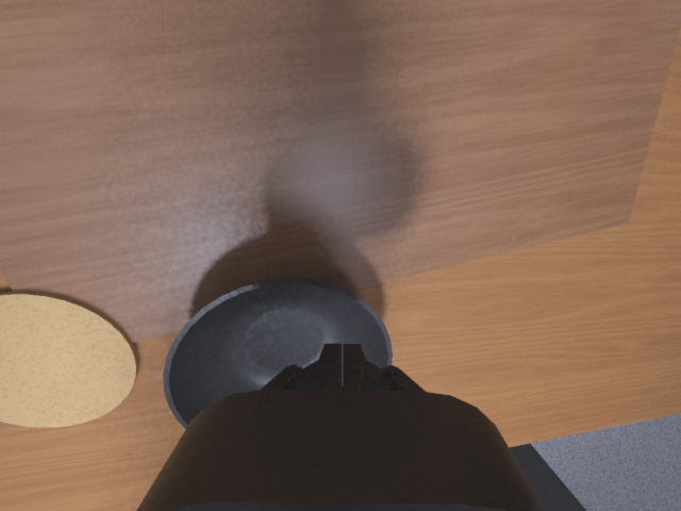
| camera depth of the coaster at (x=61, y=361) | 7 in |
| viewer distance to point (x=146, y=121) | 6 in |
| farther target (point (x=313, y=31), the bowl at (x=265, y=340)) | the bowl at (x=265, y=340) |
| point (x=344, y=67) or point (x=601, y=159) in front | point (x=344, y=67) |
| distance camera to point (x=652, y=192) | 10 in |
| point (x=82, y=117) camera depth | 6 in |
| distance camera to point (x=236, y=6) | 6 in |
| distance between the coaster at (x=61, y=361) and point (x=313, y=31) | 10 in |
